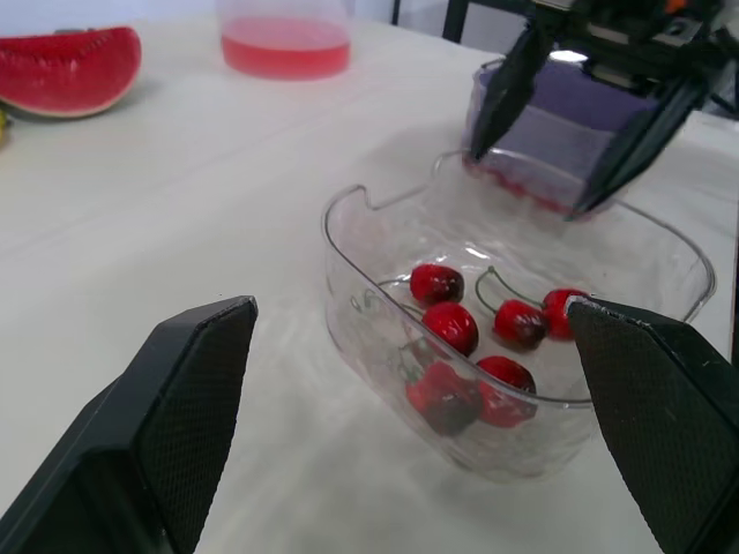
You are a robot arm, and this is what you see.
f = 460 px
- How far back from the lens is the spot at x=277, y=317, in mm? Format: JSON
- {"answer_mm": 249}
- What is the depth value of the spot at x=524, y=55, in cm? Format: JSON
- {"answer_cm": 22.0}
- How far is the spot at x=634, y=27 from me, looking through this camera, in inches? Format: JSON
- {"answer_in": 7.3}
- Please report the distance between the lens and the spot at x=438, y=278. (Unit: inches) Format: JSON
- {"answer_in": 10.2}
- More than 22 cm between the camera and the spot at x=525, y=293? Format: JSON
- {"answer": true}
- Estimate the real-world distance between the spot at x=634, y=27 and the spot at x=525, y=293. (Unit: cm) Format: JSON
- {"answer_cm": 15.2}
